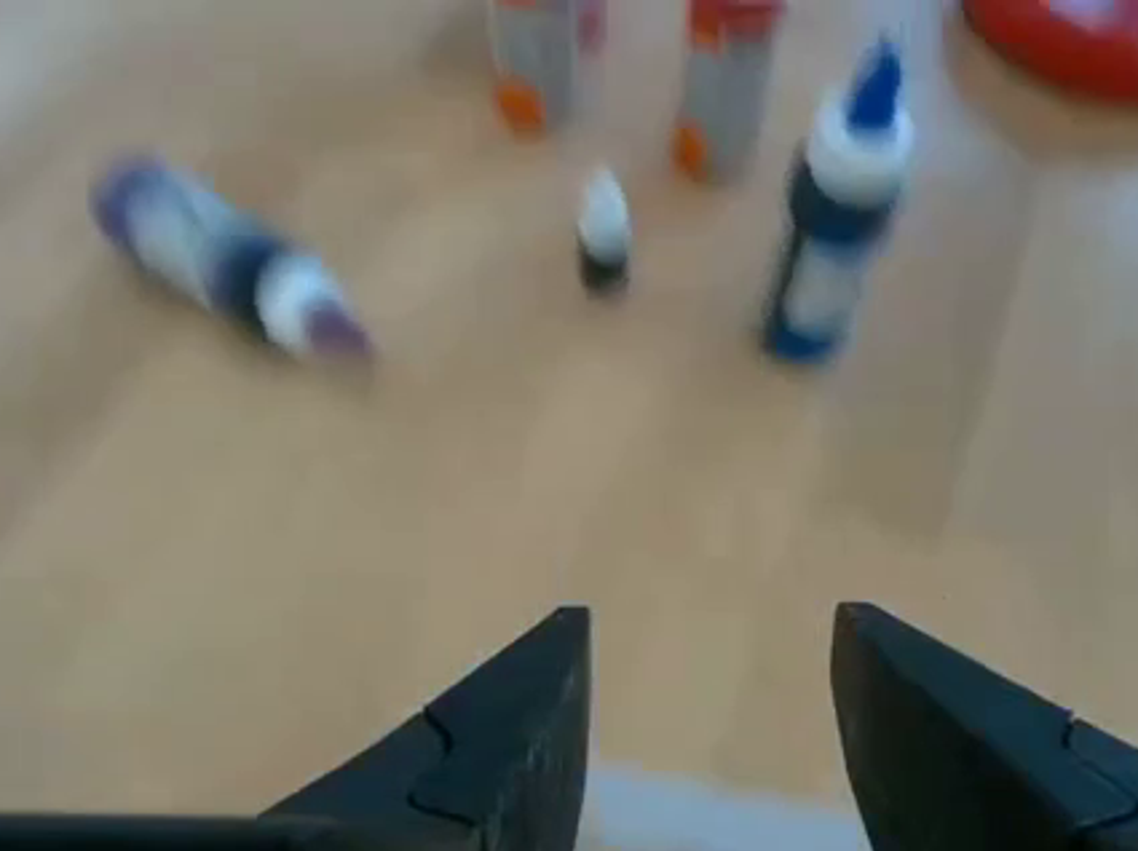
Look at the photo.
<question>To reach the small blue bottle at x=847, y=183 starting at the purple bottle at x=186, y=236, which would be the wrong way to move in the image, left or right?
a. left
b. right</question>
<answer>a</answer>
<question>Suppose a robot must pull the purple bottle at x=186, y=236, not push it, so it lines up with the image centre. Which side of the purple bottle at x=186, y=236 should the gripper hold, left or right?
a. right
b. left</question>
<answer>a</answer>
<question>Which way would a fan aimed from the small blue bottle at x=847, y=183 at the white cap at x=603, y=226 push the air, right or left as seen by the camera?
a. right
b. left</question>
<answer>b</answer>
